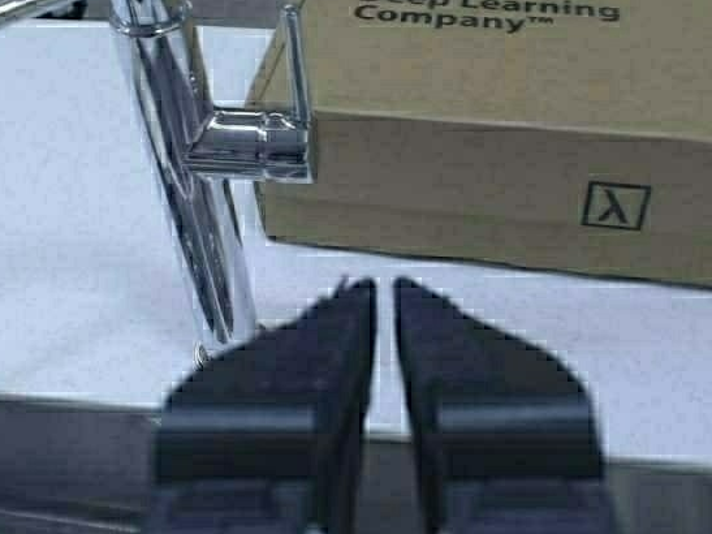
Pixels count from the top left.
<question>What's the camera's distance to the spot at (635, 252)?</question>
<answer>About 578mm from the camera.</answer>
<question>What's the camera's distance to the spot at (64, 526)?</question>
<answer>About 634mm from the camera.</answer>
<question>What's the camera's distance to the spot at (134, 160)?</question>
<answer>About 720mm from the camera.</answer>
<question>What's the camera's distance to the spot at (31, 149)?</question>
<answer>About 736mm from the camera.</answer>
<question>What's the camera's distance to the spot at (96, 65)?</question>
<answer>About 822mm from the camera.</answer>
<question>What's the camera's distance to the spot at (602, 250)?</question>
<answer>About 583mm from the camera.</answer>
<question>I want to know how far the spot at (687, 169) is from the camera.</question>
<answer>It's roughly 522mm from the lens.</answer>
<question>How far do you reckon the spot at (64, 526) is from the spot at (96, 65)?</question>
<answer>Straight line: 432mm.</answer>
